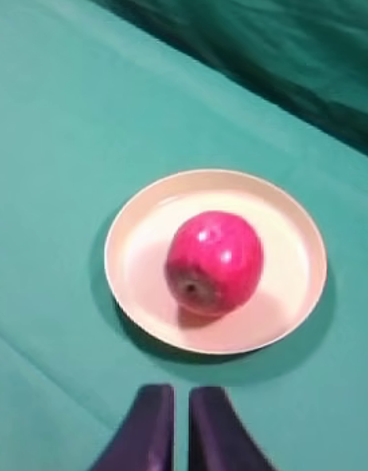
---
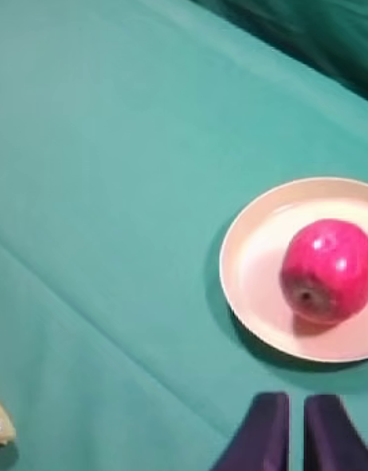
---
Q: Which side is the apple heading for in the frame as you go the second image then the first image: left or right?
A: left
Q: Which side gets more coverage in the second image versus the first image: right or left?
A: left
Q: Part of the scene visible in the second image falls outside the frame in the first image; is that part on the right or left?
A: left
